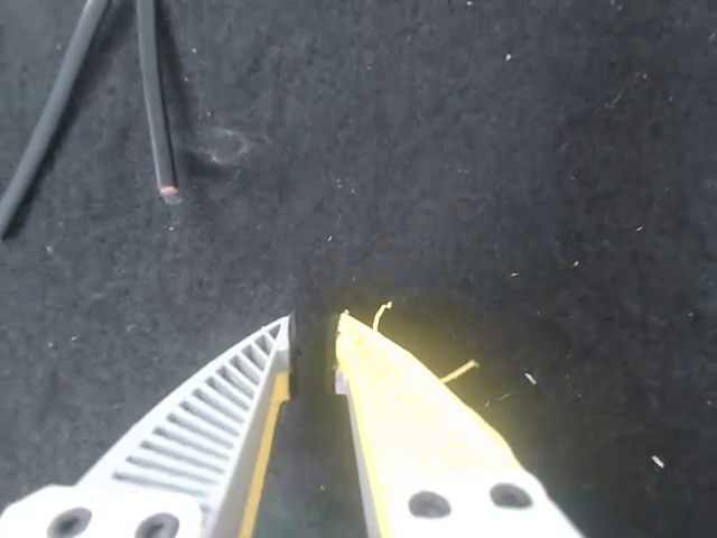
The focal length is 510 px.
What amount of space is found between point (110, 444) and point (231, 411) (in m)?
0.063

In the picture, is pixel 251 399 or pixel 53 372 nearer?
pixel 251 399

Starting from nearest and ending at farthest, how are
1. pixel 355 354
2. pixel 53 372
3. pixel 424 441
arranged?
pixel 424 441 → pixel 355 354 → pixel 53 372

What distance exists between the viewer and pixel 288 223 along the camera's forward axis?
13.7 cm

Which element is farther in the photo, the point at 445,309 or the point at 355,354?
the point at 445,309

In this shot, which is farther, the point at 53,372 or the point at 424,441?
the point at 53,372

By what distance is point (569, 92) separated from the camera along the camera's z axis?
0.458 feet

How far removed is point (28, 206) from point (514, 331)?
0.134 m

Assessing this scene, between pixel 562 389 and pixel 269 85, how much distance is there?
11.3 cm

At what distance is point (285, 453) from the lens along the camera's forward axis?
13.6 centimetres

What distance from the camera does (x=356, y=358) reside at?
110mm

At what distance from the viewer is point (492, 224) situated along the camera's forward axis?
138mm

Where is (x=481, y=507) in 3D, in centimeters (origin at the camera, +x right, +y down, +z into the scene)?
(1.9, 3.4, 7.2)

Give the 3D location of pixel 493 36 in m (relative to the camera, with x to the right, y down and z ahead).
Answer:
(0.040, -0.061, 0.139)

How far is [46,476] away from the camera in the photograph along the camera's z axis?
135 millimetres

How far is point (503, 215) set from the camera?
5.42 inches

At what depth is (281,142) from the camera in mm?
138

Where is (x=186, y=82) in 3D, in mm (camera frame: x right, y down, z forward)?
(-43, -48, 138)

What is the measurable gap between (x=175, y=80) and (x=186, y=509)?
4.33 inches

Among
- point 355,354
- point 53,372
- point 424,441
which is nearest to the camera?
point 424,441

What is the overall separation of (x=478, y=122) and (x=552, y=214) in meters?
0.032

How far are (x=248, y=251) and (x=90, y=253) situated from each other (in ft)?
0.137

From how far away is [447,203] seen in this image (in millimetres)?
138
